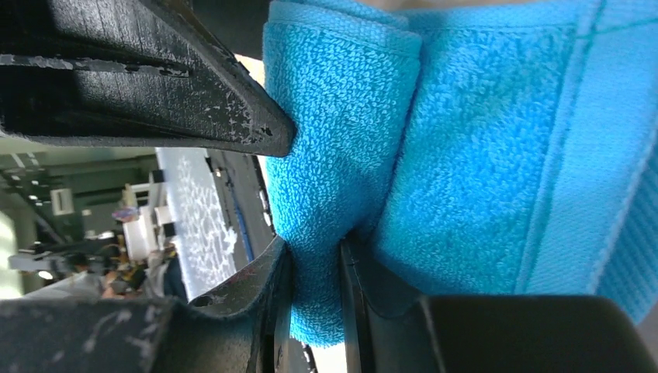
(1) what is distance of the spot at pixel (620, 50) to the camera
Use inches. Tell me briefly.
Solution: About 2.4 inches.
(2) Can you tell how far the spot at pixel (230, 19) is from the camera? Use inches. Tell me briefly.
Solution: Roughly 6.2 inches from the viewpoint.
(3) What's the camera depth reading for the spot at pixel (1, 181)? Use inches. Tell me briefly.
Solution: Roughly 156.9 inches from the viewpoint.
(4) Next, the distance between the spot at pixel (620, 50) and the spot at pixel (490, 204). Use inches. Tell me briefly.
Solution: About 1.5 inches, straight-line.
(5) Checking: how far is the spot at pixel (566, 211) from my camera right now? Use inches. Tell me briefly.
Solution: The camera is 2.8 inches from the spot at pixel (566, 211).
